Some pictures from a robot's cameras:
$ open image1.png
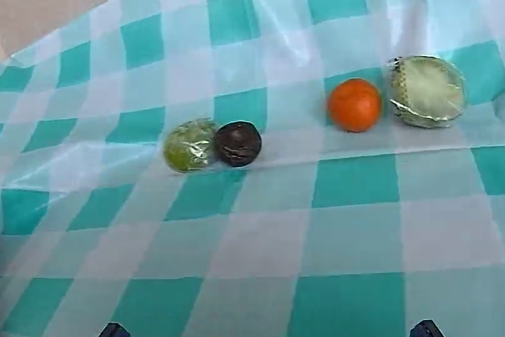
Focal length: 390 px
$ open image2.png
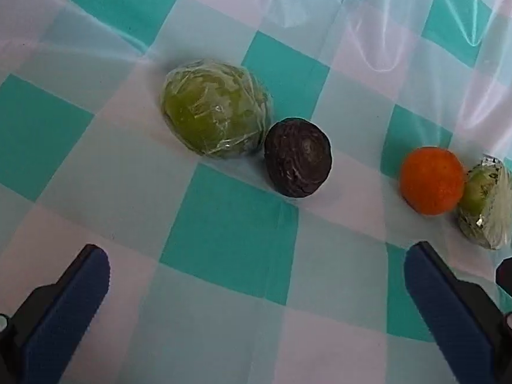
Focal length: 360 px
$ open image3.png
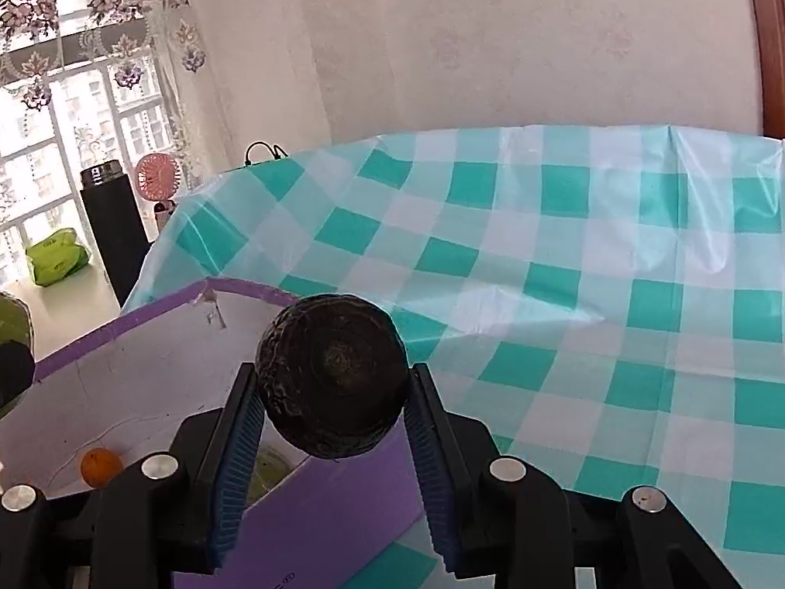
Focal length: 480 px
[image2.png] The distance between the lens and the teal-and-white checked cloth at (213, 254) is 14.8 cm.
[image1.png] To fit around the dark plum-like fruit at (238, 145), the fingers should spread 3.9 cm.
